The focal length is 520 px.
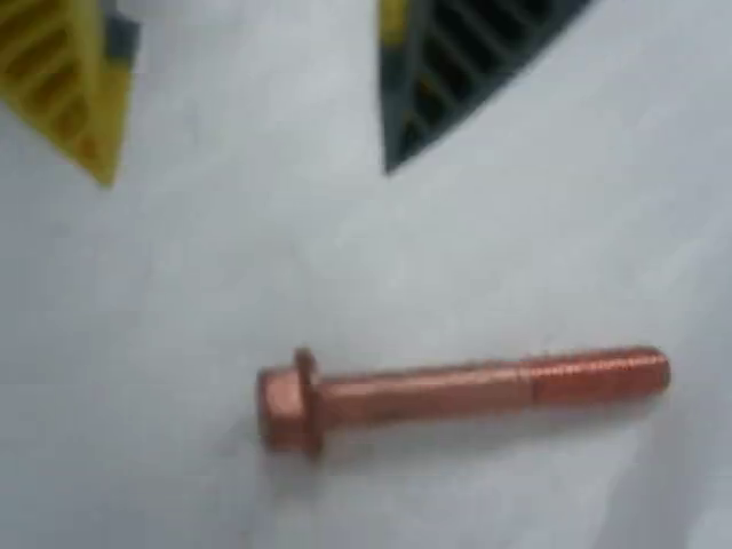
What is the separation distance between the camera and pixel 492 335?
20.7 cm

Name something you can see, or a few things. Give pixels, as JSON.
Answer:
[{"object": "white sheet", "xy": [138, 493]}]

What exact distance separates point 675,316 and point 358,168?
132 millimetres

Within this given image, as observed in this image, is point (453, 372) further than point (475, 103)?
Yes

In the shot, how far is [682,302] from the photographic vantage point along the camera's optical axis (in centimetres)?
19.6

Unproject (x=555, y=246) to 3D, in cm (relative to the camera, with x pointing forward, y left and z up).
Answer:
(19.6, -7.6, 0.8)

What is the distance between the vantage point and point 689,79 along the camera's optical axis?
0.582ft

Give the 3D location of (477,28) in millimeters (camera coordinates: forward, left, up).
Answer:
(69, -16, 32)

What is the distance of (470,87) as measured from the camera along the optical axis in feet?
0.258

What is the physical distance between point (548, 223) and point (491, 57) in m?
0.132

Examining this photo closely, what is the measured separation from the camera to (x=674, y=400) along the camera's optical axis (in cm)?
20.5

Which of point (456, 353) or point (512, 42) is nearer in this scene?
point (512, 42)

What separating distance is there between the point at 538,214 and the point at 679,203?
0.049 meters

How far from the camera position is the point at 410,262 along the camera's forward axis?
0.669 ft

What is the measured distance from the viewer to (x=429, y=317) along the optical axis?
0.684ft

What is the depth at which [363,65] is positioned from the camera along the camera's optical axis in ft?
0.618
